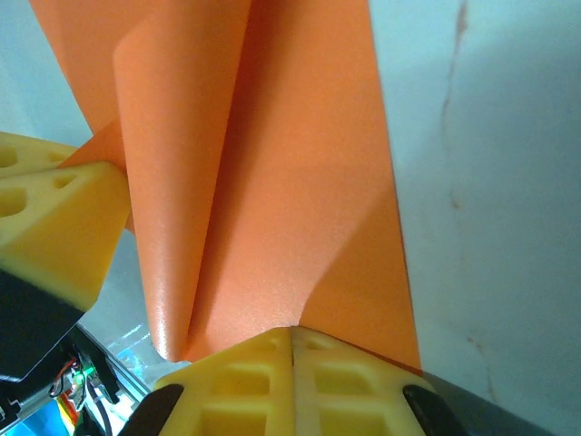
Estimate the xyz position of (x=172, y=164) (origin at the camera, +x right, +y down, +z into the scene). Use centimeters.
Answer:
(-2.2, -1.0, 6.9)

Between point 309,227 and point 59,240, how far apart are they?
0.210 feet

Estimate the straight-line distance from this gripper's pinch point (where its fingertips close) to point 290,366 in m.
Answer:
0.024

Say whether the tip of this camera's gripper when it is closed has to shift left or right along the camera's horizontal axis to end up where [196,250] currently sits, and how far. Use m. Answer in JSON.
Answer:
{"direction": "left", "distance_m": 0.025}

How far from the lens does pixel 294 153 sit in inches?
2.57

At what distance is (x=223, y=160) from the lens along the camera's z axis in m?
0.078

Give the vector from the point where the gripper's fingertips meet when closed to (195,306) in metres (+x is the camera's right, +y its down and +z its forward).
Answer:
(-0.033, -0.003, 0.028)

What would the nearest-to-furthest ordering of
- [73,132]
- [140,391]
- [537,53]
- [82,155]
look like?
[537,53]
[82,155]
[73,132]
[140,391]

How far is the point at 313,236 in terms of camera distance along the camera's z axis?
0.234 feet

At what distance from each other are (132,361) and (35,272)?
0.191 metres

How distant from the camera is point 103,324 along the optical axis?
0.256m

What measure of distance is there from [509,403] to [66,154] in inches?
4.75

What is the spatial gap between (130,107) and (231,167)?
23mm

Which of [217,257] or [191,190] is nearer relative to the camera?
[191,190]

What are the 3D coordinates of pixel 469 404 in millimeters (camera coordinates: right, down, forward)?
(33, 34, 64)

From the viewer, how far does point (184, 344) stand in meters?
0.130

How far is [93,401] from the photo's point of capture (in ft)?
1.267

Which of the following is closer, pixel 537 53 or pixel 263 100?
pixel 537 53

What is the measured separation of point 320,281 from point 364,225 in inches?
0.75

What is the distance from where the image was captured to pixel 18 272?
8.2cm

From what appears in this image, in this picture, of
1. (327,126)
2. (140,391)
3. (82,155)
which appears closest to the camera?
(327,126)

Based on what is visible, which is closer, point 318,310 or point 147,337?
point 318,310

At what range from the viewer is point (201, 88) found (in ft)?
0.195

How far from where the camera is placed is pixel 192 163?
70mm

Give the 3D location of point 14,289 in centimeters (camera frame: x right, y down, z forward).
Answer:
(-6.5, 1.7, 8.4)

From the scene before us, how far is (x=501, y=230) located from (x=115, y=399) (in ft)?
1.309

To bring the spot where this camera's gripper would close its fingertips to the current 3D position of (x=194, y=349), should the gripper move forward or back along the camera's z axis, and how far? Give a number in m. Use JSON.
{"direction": "forward", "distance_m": 0.046}
